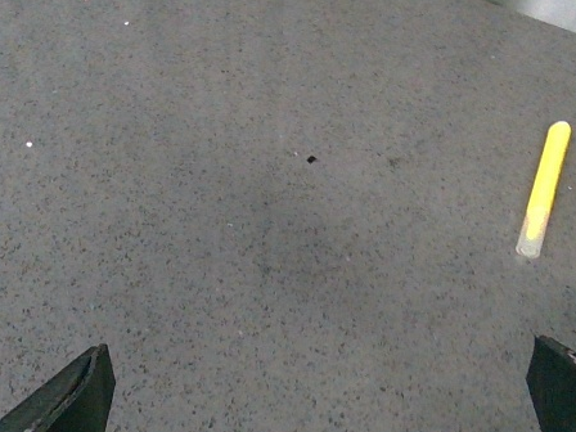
The off-center distance of the yellow pen at (541, 199) from the gripper centerline is 19 centimeters to the right.
Along the gripper's pointing direction, the yellow pen at (541, 199) lies ahead of the fingertips by 26 centimeters.
